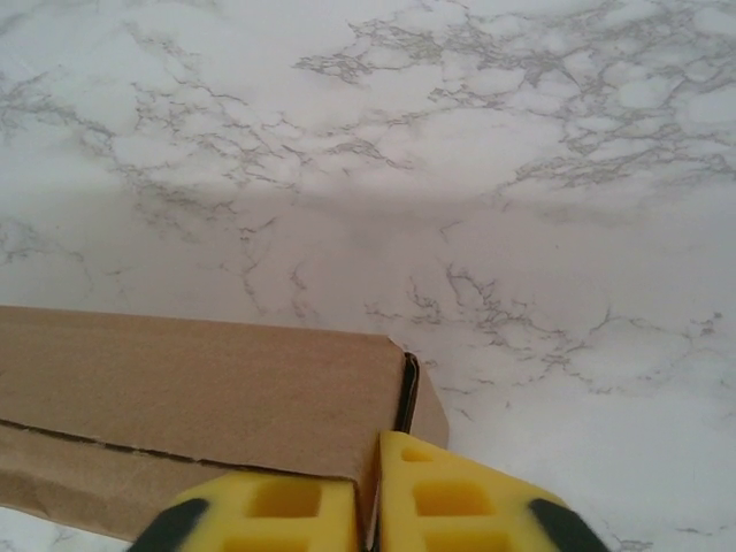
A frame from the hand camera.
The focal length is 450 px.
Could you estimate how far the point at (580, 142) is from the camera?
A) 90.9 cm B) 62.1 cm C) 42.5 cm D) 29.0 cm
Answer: D
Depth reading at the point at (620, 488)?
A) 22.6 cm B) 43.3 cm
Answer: A
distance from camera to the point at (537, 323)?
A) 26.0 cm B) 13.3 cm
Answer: A
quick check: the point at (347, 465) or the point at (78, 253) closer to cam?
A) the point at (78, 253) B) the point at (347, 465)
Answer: B
